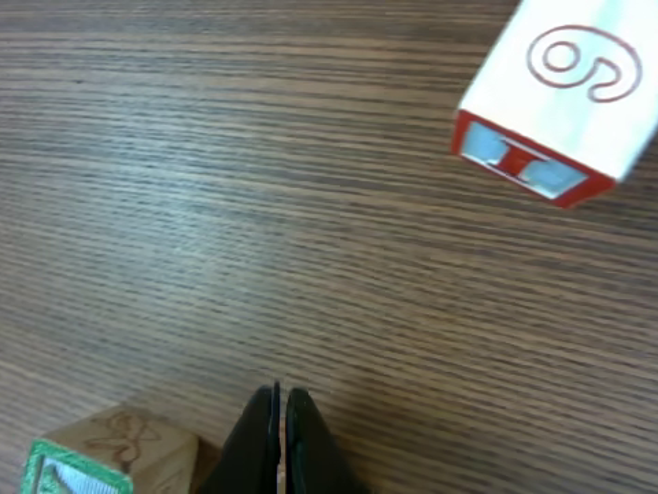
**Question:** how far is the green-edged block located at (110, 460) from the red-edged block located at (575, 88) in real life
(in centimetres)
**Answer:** about 11.9 cm

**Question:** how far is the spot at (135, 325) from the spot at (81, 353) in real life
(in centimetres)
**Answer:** about 2.1 cm

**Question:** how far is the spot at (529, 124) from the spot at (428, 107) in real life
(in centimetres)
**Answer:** about 3.8 cm

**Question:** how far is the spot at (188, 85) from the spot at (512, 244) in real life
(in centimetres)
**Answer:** about 9.9 cm

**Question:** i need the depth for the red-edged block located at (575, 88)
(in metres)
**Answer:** about 0.080 m

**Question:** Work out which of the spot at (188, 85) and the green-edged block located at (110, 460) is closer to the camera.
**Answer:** the green-edged block located at (110, 460)

